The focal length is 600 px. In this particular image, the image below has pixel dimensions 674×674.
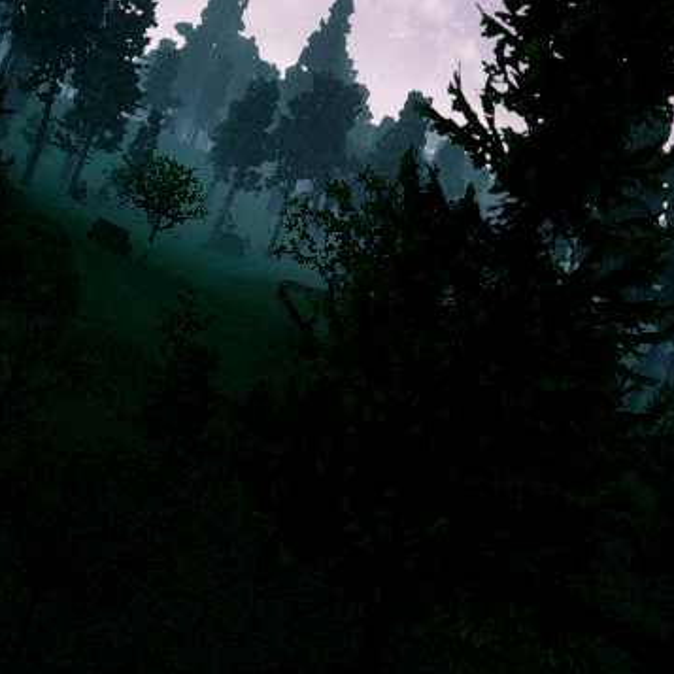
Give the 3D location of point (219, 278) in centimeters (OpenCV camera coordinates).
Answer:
(-1405, -737, 7680)

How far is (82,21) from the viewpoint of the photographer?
76090 millimetres

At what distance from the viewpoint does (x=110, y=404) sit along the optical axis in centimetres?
3110

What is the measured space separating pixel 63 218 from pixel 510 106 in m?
58.2

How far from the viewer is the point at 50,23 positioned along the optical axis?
230 ft

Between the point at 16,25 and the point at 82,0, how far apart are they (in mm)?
8305

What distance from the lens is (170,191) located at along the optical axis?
57.1 metres

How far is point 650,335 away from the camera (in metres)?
10.2

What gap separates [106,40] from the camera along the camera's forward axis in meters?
76.5

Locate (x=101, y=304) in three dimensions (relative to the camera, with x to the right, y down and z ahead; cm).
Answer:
(-1605, -235, 4442)

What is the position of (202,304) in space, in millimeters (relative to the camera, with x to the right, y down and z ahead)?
(-11768, -3016, 56460)

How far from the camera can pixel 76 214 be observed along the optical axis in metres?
77.7

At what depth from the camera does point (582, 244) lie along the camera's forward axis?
12447 mm

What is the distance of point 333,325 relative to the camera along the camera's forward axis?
1263cm
